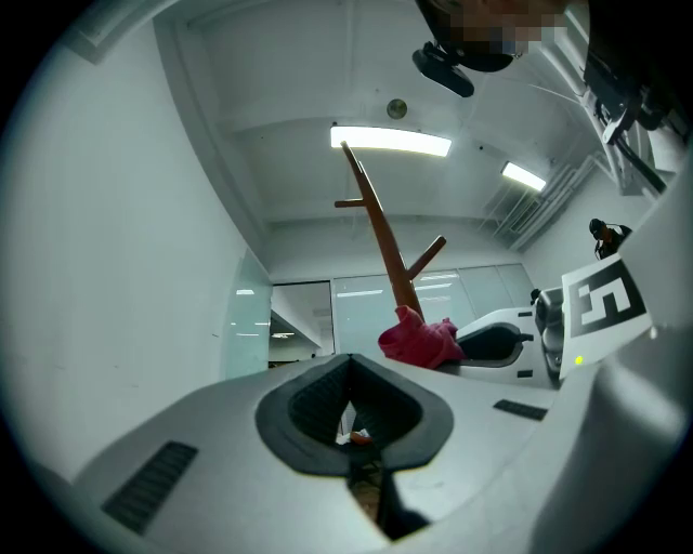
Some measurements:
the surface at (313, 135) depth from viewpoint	128.2 centimetres
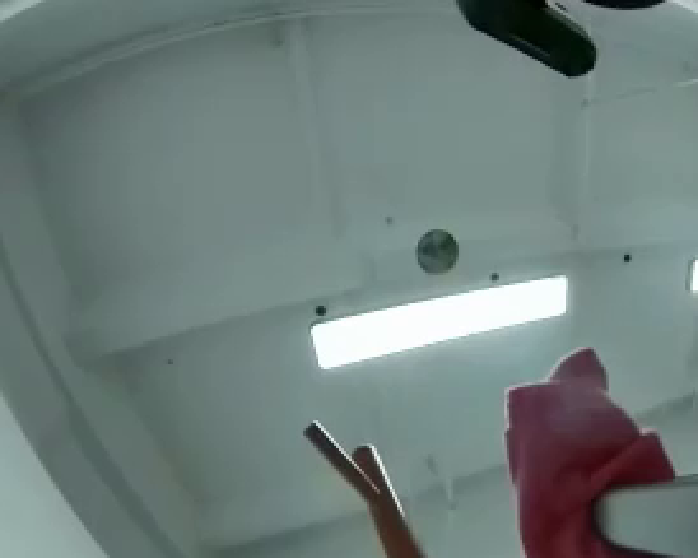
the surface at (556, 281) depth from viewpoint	141.5 centimetres
